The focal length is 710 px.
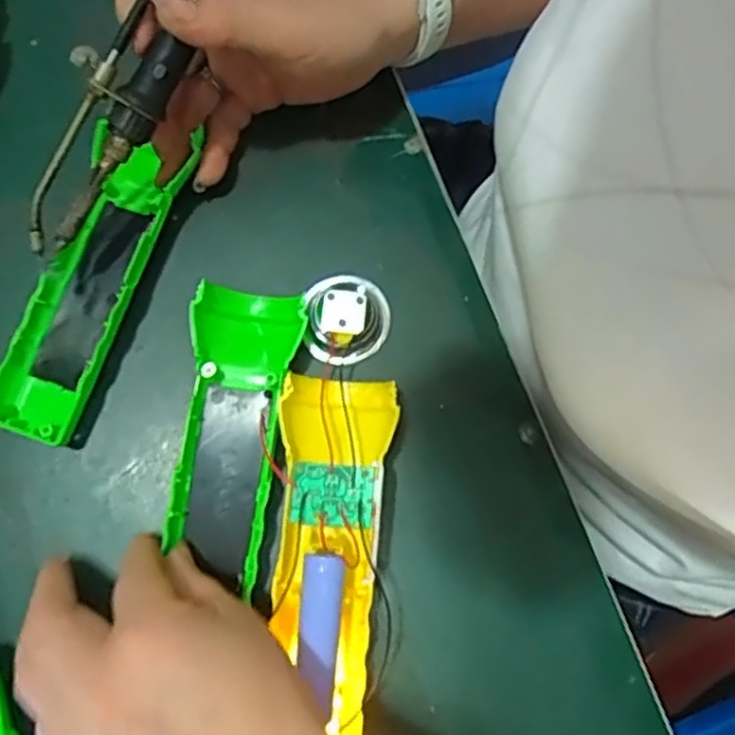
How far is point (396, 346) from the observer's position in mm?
349

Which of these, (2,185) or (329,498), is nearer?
(329,498)

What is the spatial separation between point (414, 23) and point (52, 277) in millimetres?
209

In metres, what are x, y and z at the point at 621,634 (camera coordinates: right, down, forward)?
(0.114, 0.119, 0.331)

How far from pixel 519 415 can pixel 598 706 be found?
0.426ft

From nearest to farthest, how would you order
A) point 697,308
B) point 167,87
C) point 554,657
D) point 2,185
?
point 697,308 < point 167,87 < point 554,657 < point 2,185

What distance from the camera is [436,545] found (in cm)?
33.1

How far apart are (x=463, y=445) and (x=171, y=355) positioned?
148 millimetres

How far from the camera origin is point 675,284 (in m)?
0.229

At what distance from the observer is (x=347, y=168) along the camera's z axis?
0.366 metres

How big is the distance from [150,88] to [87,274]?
99mm

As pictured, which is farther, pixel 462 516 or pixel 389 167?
pixel 389 167

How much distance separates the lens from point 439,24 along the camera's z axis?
336 mm

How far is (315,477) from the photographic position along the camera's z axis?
1.019 ft

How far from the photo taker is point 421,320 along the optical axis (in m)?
0.353

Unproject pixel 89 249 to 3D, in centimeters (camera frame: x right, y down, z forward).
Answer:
(-13.5, -5.8, 33.9)

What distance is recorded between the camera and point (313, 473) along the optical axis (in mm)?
311

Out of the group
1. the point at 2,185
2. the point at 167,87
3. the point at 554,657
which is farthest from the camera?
the point at 2,185

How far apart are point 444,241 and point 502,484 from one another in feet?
0.407

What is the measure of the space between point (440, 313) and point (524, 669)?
0.544 feet

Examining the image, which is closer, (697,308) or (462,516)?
(697,308)

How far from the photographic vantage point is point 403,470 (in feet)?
1.106

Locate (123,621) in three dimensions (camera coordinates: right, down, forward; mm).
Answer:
(-85, 87, 251)
